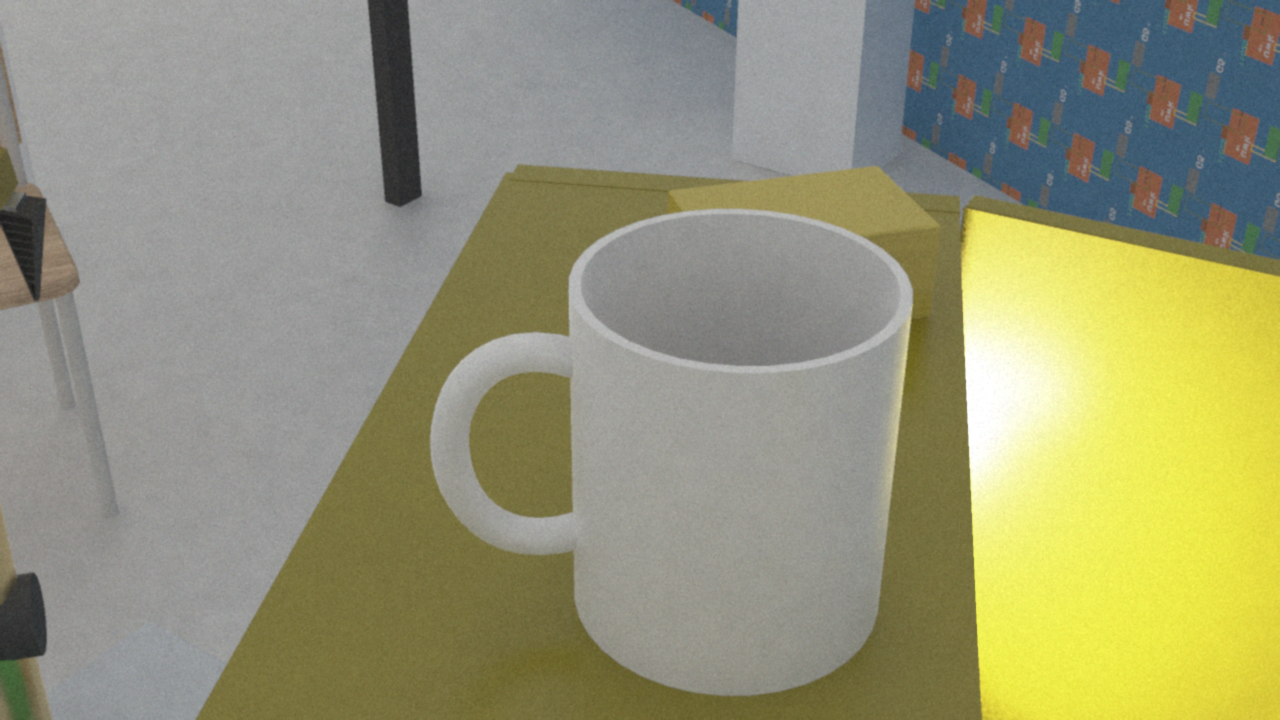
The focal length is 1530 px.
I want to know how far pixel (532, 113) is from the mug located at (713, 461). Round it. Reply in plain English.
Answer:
That's roughly 153 inches.
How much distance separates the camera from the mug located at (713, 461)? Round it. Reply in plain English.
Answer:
Its depth is about 14 inches.
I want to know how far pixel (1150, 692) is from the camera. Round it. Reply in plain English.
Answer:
Maybe 28 inches.
